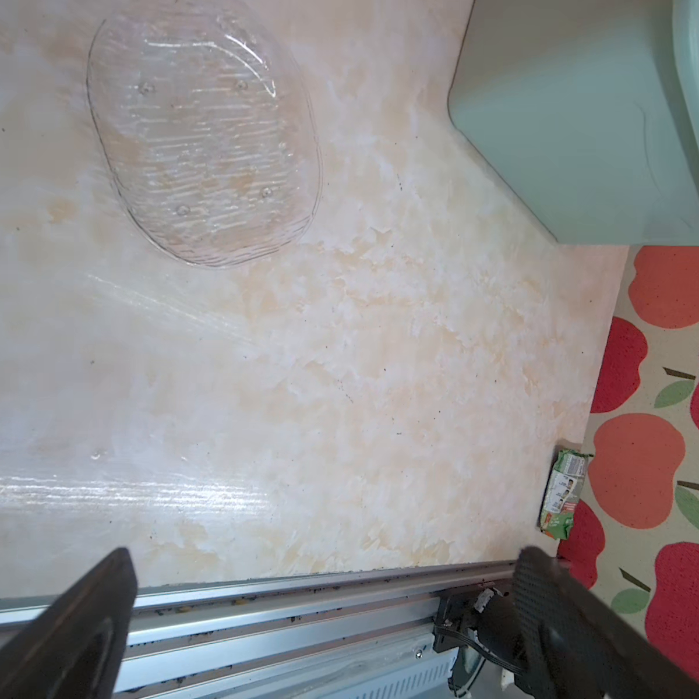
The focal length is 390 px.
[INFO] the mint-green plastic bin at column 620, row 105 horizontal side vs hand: Right
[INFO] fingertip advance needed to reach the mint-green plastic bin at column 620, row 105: 28.2cm
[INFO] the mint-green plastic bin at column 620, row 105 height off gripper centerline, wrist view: Up: 10.6cm
